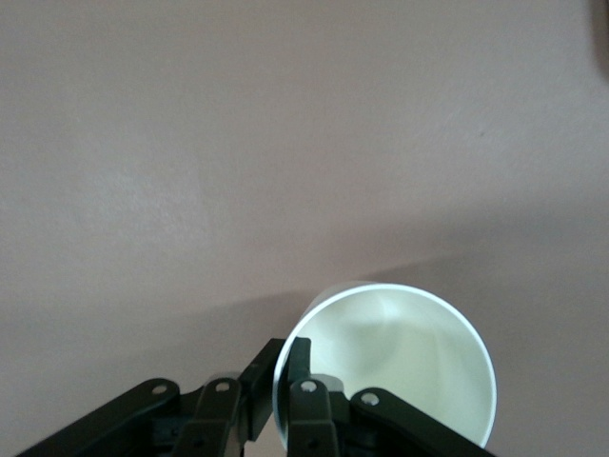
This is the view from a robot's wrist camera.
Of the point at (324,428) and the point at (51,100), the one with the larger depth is the point at (51,100).
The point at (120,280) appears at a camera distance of 0.26 m.
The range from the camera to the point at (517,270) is 0.26 m.
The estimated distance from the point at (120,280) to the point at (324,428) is 0.22 m.
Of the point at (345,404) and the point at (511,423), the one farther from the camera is the point at (511,423).
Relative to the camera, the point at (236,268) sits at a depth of 0.26 m.
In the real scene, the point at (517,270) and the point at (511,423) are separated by 0.11 m, point to point.
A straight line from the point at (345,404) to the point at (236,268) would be 0.16 m long.
